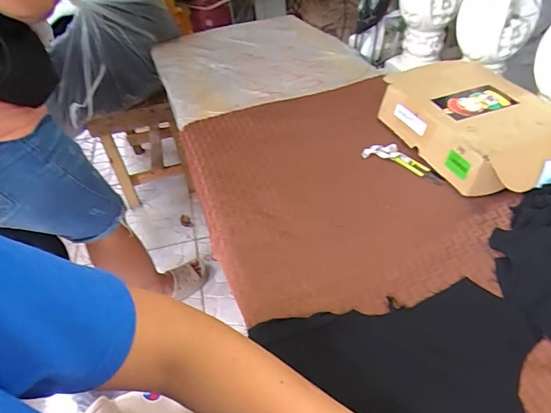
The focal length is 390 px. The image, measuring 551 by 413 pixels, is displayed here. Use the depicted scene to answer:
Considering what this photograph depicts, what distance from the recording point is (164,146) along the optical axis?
1837mm

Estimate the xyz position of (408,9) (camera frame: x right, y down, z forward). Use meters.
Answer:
(0.314, -0.464, 0.895)

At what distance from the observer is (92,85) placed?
1.169 m

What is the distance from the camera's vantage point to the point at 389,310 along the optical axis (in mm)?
478

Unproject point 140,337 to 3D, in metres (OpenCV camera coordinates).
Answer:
(-0.106, 0.104, 0.314)

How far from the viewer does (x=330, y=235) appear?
1.834 ft

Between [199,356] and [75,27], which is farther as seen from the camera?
[75,27]

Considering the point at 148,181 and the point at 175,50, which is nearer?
the point at 175,50

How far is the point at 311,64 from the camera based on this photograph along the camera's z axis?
107.2 cm

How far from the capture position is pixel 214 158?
2.375 feet

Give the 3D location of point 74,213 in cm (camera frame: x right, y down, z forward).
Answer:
(-42.1, 1.6, 84.8)

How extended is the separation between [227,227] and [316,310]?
183 millimetres

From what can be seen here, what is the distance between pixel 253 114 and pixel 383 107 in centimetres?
28.3

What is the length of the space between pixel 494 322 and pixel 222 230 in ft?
1.243

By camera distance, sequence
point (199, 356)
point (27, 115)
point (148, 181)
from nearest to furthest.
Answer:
point (199, 356) < point (27, 115) < point (148, 181)

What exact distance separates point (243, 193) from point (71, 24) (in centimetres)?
78.0

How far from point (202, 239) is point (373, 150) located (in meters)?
0.899

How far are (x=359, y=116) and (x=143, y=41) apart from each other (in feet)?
2.300

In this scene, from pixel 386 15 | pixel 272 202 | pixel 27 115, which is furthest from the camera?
pixel 386 15

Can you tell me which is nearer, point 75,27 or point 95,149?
point 75,27

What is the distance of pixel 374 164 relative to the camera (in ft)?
2.197

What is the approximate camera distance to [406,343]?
44.8 cm

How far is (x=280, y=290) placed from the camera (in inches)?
19.64
